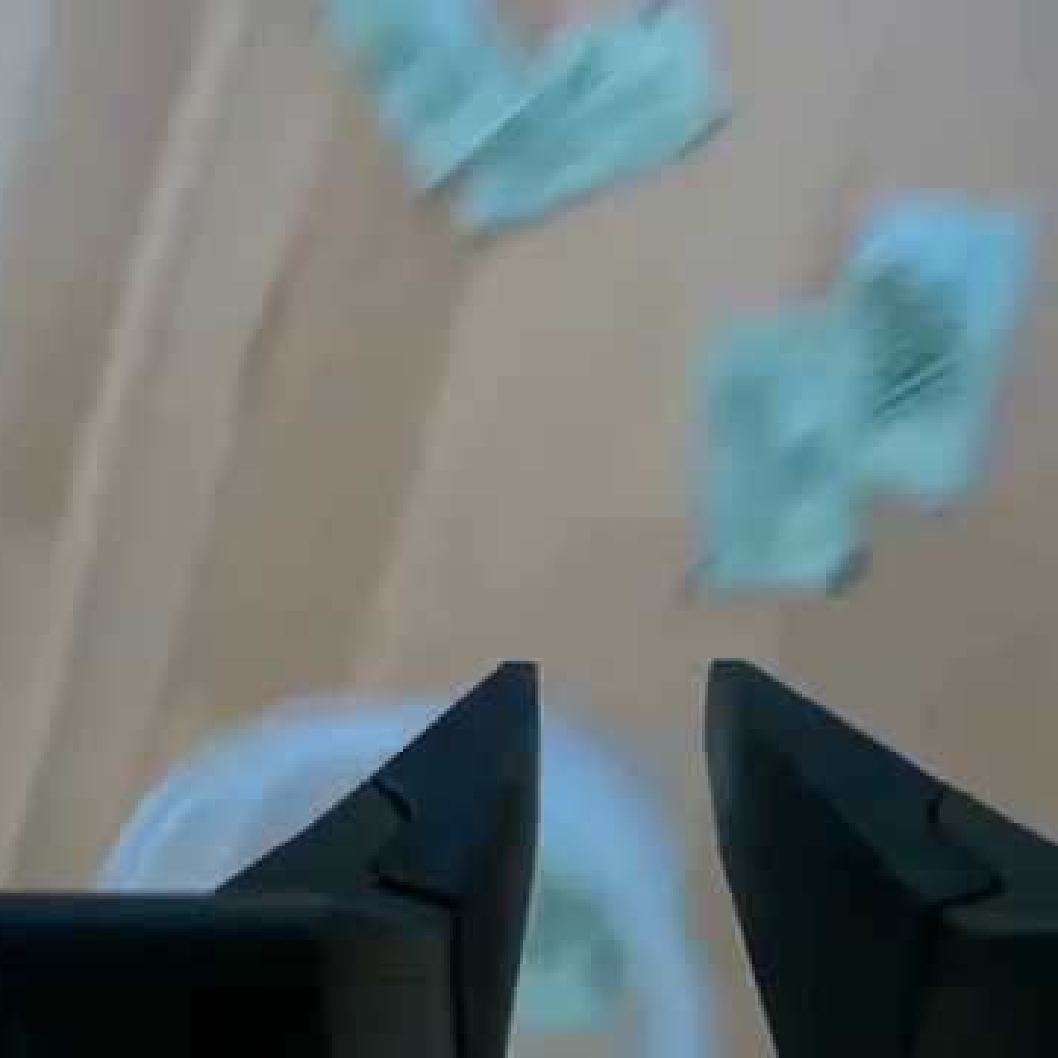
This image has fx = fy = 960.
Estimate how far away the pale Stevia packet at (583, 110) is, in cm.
21.6
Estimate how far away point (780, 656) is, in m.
0.21
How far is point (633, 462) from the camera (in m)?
0.22
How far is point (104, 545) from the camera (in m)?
0.26
